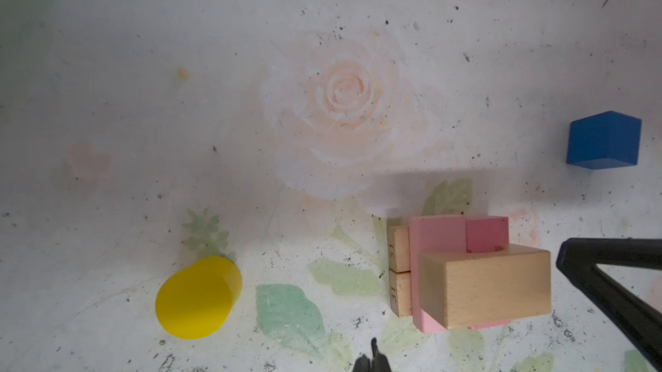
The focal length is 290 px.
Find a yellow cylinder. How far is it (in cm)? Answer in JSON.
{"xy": [197, 296], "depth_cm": 12.8}
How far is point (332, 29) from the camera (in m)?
0.171
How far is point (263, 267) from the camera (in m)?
0.164
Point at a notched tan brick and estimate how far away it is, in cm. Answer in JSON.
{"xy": [484, 289], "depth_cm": 13.2}
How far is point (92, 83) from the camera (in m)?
0.142
